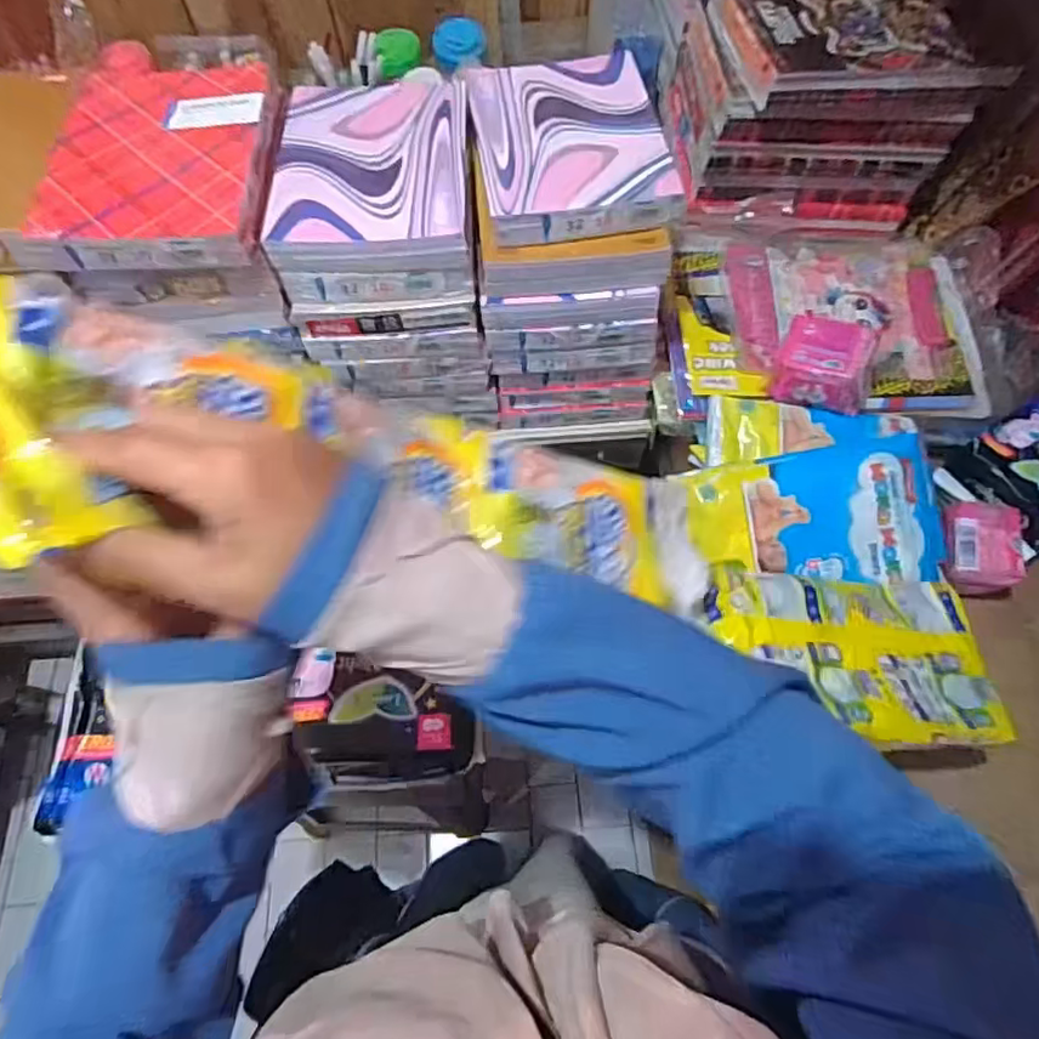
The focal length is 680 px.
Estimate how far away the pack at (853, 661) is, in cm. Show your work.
Edge pixels: (705, 625), (979, 649)
Physical size: about 20.4 cm
Size in the image = sqrt((979 - 705)^2 + (649 - 625)^2) = 275 px
Depth = focal length * physical size / size in the image = 680 * 20.4 / 275 = 50.4 cm
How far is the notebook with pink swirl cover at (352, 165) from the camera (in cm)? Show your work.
Edge pixels: (272, 180), (466, 180)
Physical size: about 16.9 cm
Size in the image = 466 - 272 = 194 px
Depth = focal length * physical size / size in the image = 680 * 16.9 / 194 = 59.2 cm
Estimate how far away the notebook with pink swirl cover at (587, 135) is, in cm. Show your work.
Edge pixels: (479, 162), (663, 132)
Physical size: about 16.6 cm
Size in the image = sqrt((663 - 479)^2 + (162 - 132)^2) = 186 px
Depth = focal length * physical size / size in the image = 680 * 16.6 / 186 = 60.7 cm
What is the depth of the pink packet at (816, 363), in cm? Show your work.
Edge pixels: (775, 356), (869, 376)
Physical size: about 9.2 cm
Size in the image = sqrt((869 - 775)^2 + (376 - 356)^2) = 96 px
Depth = focal length * physical size / size in the image = 680 * 9.2 / 96 = 65.2 cm
